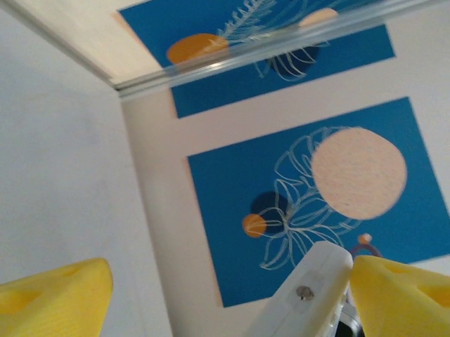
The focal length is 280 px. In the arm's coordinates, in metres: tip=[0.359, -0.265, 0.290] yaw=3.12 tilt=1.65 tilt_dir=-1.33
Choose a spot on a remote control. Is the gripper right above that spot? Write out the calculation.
Remote control: pixel (313, 288)
Going straight down, the gripper lands: left of the picture
Gap right in the picture ≈ 0.011 m
Gap up in the picture ≈ -0.005 m
Picture right, in the arm's axes = (cos(yaw), sin(yaw)) = (cos(3.12), sin(3.12)) = (-1.000, 0.022)
Picture up, in the arm's axes = (-sin(yaw), cos(yaw)) = (-0.022, -1.000)
Move = gap right × picture right + gap up × picture up = 0.011 × (-1.000, 0.022) + (-0.005) × (-0.022, -1.000) = (-0.011, 0.005) m
Goal = tip + move = (0.359, -0.265) + (-0.011, 0.005) = (0.348, -0.260) m
Distance to move = √((-0.011)² + 0.005²) = 0.012 m
Lined up (within 0.02 m)? 0.012 < 0.02, so yes
